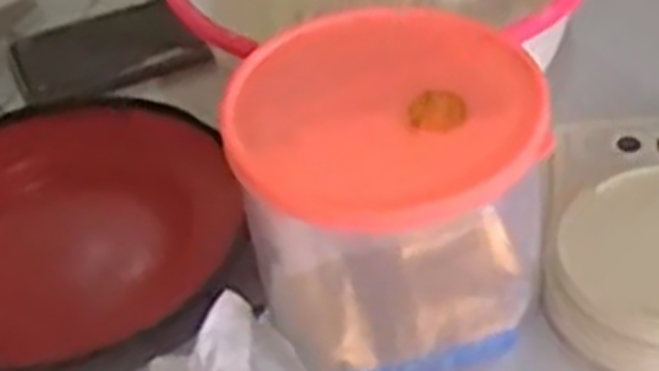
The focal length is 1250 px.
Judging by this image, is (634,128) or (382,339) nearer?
(382,339)

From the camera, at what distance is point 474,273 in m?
0.604

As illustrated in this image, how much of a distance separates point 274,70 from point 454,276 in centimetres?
13.0

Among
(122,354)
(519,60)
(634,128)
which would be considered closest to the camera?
(519,60)

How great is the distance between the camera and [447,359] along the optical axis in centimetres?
61.5

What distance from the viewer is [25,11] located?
2.903 ft

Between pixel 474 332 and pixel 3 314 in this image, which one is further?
pixel 3 314

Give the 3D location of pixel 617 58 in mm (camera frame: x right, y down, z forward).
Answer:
(179, -80, 768)

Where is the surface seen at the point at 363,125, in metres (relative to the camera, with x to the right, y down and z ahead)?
(0.016, -0.027, 0.570)

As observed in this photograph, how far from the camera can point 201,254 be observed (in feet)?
2.369

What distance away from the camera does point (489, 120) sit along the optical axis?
0.561m

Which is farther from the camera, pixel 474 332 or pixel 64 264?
pixel 64 264

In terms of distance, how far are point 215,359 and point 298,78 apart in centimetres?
14.5

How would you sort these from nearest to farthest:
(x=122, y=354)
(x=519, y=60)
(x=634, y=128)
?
(x=519, y=60) < (x=122, y=354) < (x=634, y=128)

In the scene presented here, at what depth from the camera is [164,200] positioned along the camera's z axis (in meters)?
0.742

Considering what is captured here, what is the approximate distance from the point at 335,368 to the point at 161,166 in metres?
0.197

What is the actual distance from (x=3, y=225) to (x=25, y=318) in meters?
0.056

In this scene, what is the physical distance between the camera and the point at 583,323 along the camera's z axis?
61.2cm

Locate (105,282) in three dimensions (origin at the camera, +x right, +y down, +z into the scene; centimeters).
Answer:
(-12.5, 5.5, 71.9)

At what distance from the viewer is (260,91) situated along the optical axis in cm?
57.0

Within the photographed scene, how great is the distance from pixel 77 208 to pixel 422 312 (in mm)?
235

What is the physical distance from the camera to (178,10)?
0.741 metres

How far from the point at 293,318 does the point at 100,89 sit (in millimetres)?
297
